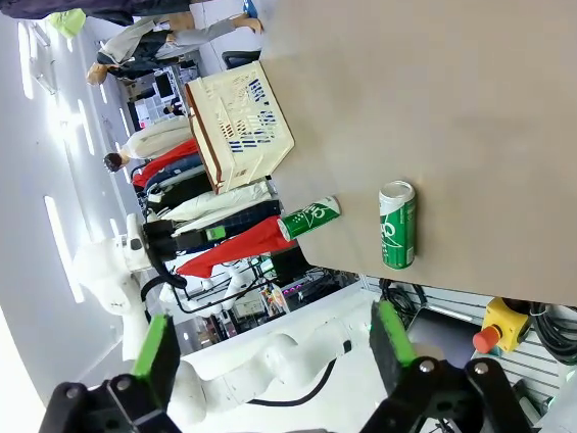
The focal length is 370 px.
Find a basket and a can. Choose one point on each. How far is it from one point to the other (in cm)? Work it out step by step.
Basket: at (239, 129), depth ≈ 87.9 cm
Can: at (396, 195), depth ≈ 51.5 cm
Gap across the image ≈ 32.0 cm
Depth gap = 87.9 - 51.5 = 36.4 cm
Straight-line distance = sqrt(gap across the image^2 + depth gap^2) = sqrt(32.0^2 + 36.4^2) = 48.5 cm
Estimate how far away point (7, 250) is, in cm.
211.9
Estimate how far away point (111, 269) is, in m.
0.680
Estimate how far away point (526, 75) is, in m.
0.253
